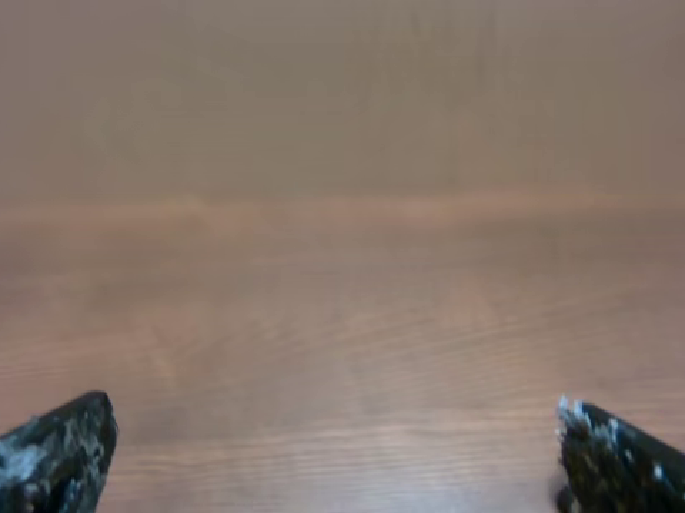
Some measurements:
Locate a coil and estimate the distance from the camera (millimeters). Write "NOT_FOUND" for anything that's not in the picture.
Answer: NOT_FOUND
What depth does the camera see the blurred brown wooden table at (344, 257) at? Write "NOT_FOUND" for anything that's not in the picture.
Answer: approx. 555 mm
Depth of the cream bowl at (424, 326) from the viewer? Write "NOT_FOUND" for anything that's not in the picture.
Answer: NOT_FOUND
